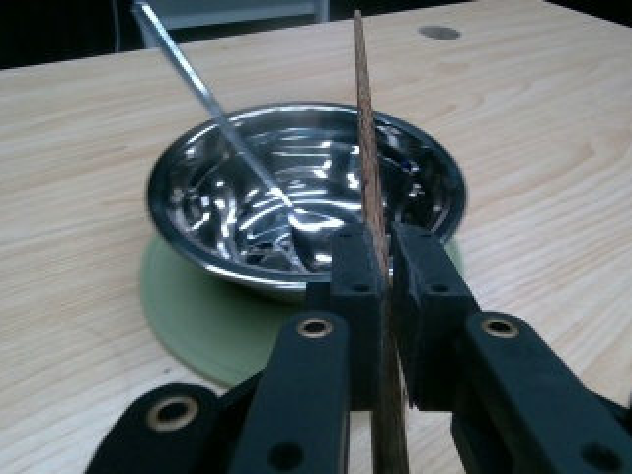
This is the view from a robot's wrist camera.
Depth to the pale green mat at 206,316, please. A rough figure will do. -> Approximately 25 centimetres.
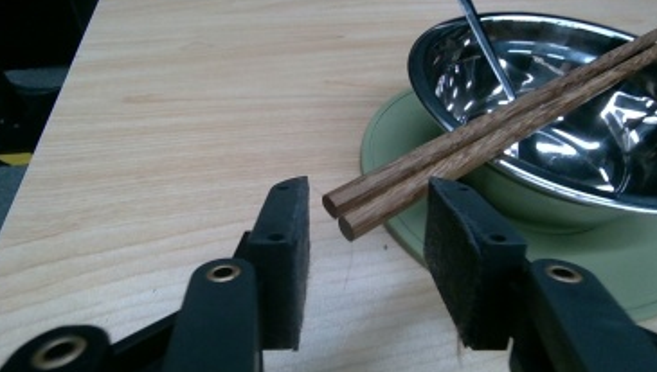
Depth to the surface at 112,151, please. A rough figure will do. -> Approximately 18 centimetres.
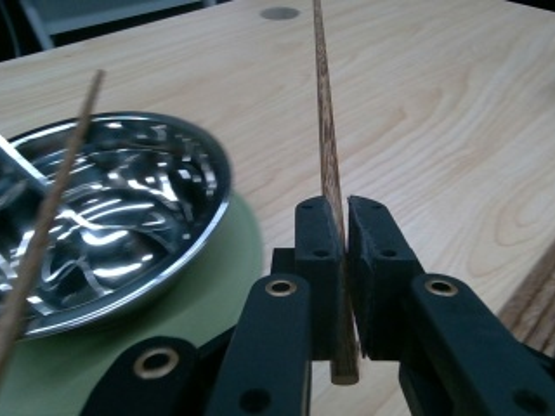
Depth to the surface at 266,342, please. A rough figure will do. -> Approximately 6 centimetres.
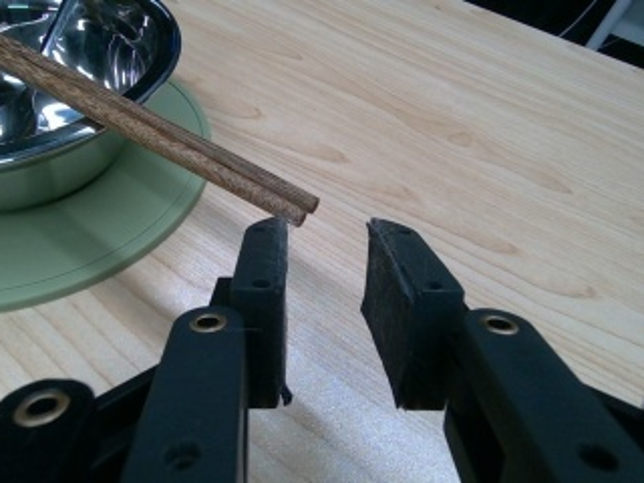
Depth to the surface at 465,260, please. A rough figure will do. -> Approximately 19 centimetres.
